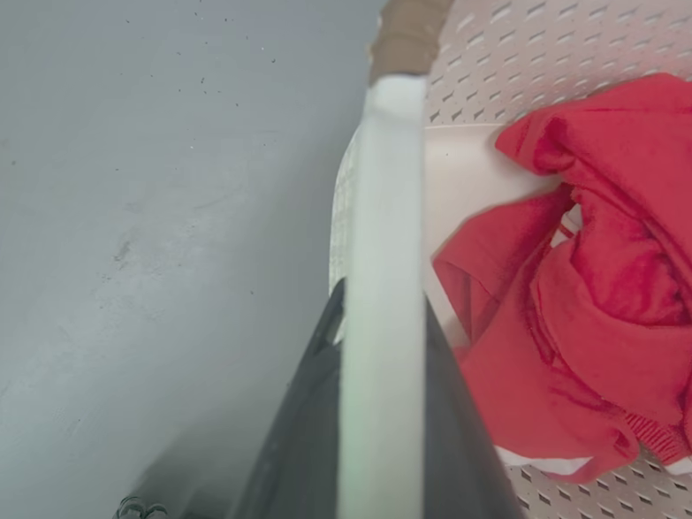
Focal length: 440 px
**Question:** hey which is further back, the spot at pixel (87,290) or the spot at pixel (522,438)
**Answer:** The spot at pixel (87,290)

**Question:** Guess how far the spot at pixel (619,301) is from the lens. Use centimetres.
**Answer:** ~20.7 centimeters

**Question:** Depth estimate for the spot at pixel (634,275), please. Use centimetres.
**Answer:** ~20.7 centimeters

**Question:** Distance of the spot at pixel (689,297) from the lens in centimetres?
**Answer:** ~19.8 centimeters

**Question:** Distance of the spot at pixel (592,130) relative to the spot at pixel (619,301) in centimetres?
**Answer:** ~9.1 centimeters

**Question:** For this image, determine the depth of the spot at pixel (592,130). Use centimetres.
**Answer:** ~21.6 centimeters

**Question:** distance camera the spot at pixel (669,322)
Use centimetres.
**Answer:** ~20.2 centimeters

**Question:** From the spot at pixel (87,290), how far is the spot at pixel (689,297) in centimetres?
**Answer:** ~33.1 centimeters

